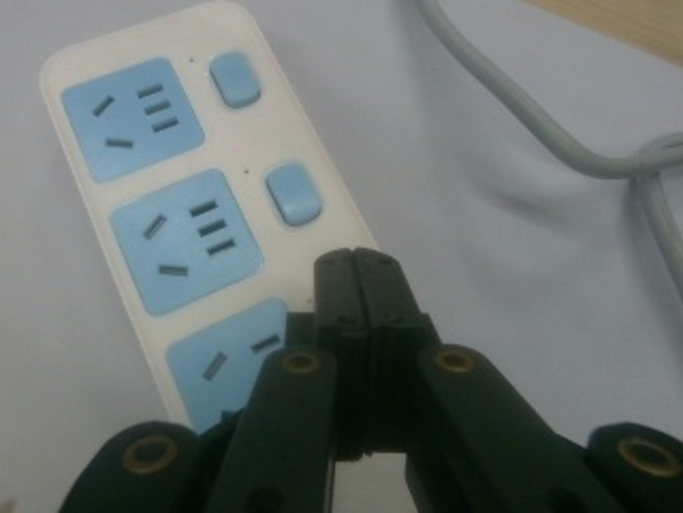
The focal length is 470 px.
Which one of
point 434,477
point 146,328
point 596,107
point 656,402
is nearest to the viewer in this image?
point 434,477

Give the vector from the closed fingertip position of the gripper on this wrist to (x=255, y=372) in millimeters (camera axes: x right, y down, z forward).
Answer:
(-24, 24, 7)

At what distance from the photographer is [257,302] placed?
0.408 ft

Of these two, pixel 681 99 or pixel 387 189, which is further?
pixel 681 99

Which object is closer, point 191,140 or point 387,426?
point 387,426

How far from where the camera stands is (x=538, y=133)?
5.92 inches

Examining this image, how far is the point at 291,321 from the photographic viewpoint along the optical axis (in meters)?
0.085

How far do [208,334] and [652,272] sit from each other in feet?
0.529

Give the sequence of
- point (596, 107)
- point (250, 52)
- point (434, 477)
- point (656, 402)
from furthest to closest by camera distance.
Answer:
point (596, 107) > point (656, 402) > point (250, 52) > point (434, 477)

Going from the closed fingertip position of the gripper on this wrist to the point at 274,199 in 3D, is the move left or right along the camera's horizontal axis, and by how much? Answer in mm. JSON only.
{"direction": "left", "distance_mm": 21}

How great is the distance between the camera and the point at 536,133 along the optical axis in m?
0.151

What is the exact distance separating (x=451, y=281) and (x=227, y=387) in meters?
0.087

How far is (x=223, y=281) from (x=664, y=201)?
16.0 cm

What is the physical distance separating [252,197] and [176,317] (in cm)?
4.0

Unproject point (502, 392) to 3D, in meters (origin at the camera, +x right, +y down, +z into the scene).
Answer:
(0.022, 0.019, 0.066)

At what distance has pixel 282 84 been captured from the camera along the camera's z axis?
144 millimetres

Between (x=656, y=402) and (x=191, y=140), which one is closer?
(x=191, y=140)

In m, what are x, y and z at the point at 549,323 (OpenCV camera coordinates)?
(0.073, 0.024, 0.167)

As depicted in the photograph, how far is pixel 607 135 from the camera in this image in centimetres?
19.3

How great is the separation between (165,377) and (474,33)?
0.179m

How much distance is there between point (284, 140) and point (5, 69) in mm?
115

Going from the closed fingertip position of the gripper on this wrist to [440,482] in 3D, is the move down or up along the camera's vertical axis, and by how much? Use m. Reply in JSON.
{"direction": "down", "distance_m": 0.025}

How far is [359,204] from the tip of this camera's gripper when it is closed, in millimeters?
62

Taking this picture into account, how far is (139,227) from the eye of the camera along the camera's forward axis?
0.125 metres

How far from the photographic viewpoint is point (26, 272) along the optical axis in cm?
14.5

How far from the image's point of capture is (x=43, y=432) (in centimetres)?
13.4

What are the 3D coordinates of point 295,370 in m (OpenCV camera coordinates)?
(-0.007, 0.017, 0.069)
